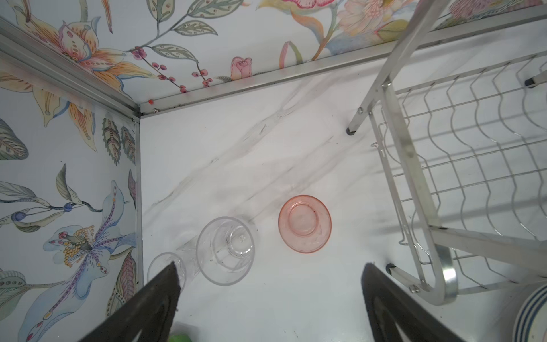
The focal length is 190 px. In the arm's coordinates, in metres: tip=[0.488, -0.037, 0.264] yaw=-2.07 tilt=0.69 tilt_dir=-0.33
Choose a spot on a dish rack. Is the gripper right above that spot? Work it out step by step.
Dish rack: pixel (460, 131)
Going straight down, the gripper lands at: (289, 229)
Gap right in the picture ≈ 0.302 m
Gap up in the picture ≈ 0.154 m
Picture right, in the arm's axes = (cos(yaw), sin(yaw)) = (cos(-2.07), sin(-2.07)) = (-0.479, -0.878)
Picture up, in the arm's axes = (-sin(yaw), cos(yaw)) = (0.878, -0.479)
Move = gap right * picture right + gap up * picture up = 0.302 * (-0.479, -0.878) + 0.154 * (0.878, -0.479) = (-0.009, -0.339) m
New position = tip + move = (0.488, -0.037) + (-0.009, -0.339) = (0.479, -0.376) m
Distance to move = sqrt((-0.009)^2 + (-0.339)^2) = 0.339 m
Lined up (within 0.02 m)? 0.339 >= 0.02, so no
